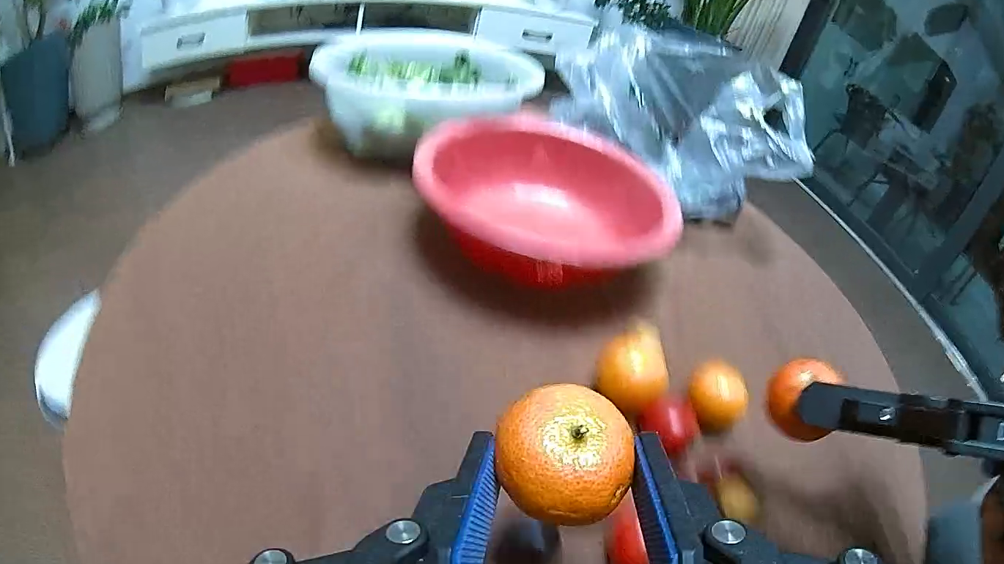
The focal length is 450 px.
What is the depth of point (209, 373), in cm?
19.1
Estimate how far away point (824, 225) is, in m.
1.92
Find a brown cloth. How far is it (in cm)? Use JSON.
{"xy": [299, 355], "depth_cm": 21.9}
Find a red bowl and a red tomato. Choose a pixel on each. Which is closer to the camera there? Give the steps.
Red bowl: at (543, 203), depth ≈ 37.7 cm
Red tomato: at (670, 418), depth ≈ 22.8 cm
Compare the depths: 22.8 < 37.7
Answer: red tomato
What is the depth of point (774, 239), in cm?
48.2
